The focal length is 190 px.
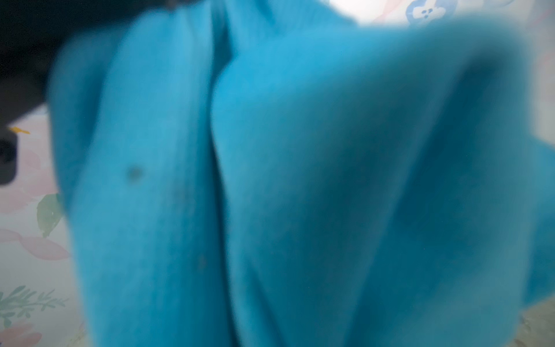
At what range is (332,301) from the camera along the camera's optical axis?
0.181ft

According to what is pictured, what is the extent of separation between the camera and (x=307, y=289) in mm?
53

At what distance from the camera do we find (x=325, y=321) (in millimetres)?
56

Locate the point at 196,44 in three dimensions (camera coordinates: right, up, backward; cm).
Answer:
(-1.7, 3.1, -5.0)

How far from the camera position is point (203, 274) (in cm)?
4.8

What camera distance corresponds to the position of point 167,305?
4.5 cm

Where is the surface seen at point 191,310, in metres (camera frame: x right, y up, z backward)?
(-0.017, -0.031, -0.047)

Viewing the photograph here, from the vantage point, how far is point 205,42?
50 mm

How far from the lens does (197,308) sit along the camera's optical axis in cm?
4.7

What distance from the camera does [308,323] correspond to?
55 mm

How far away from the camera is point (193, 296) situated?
0.047 m

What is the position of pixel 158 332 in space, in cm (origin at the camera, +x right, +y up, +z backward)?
(-2.4, -3.5, -4.5)
